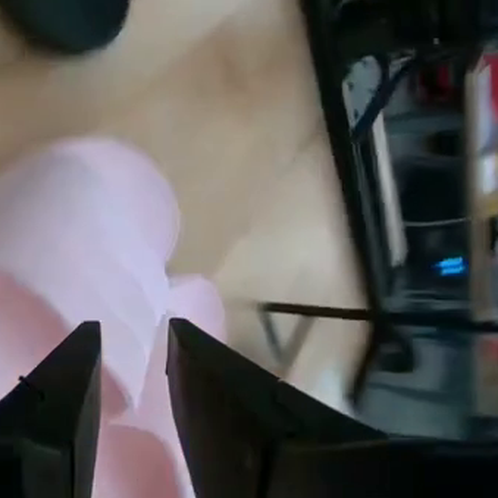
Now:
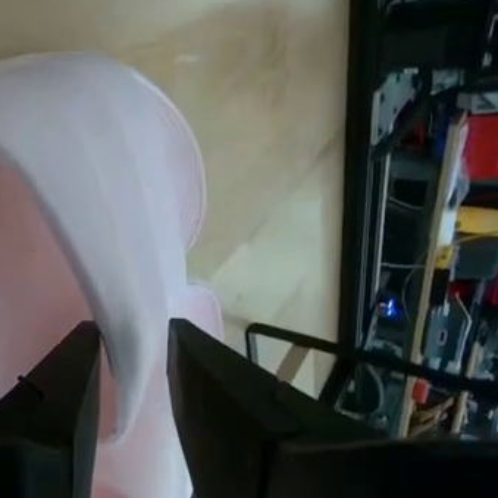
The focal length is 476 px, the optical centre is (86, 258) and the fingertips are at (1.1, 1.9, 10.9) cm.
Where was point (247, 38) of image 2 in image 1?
[206, 75]
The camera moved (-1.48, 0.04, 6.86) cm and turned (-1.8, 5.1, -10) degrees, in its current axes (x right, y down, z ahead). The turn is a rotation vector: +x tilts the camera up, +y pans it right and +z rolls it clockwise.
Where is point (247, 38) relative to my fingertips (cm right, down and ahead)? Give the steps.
In image 1: (206, 75)
Lens distortion: small
Without the rotation = (206, 75) rotated by (1.8, -5.1, 10) degrees = (194, 82)
Parallax in x = 194 − 247 = -53 px
Pixels from centre = 194 − 86 = 108 px
Depth = (focal length × move right − pixels from centre × move ahead) / parallax = (476 × (-1.48) − 108 × 6.86) / (-53) = (-704.48 − 740.88) / (-53) = -1445.36 / (-53) = 27.3 cm
Right of the camera ≈ 9.3 cm
Down from the camera ≈ -12.7 cm
Offset = (right, down, depth) − fingertips = (9.3, -12.7, 27.3) − (1.1, 1.9, 10.9) = (8.2, -14.6, 16.4) cm
If I closed now, would that point be between the fingertips? no
